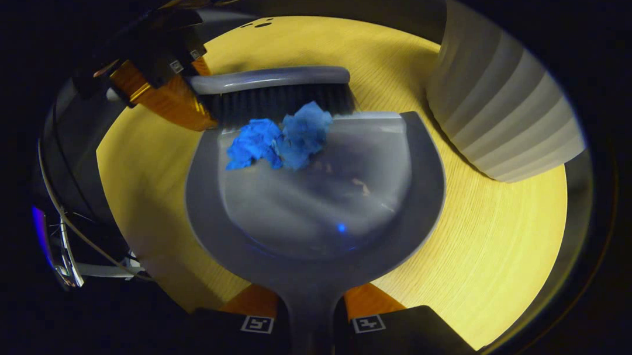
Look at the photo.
[request] What distance is point 175,235 from the camera at?
[reply] 15.0 centimetres
[request] So how far away from us is point 297,232 in this picture?
[reply] 13.9 centimetres
[request] What is the distance between the camera and point 234,59?
[reply] 25.0 centimetres
[request] What distance is point 293,190 from the camera at?
[reply] 15.0 centimetres
[request] If you measured straight from point 297,232 to point 175,235 with a ruler, what would you get?
[reply] 14.0 centimetres
[request] At what distance from the camera does point 230,124 appear?
[reply] 15.4 centimetres
[request] Determine the distance from point 438,205 to point 234,59.
[reply] 37.8 centimetres
[request] Report the depth value at point 438,205.
[reply] 10.8 centimetres
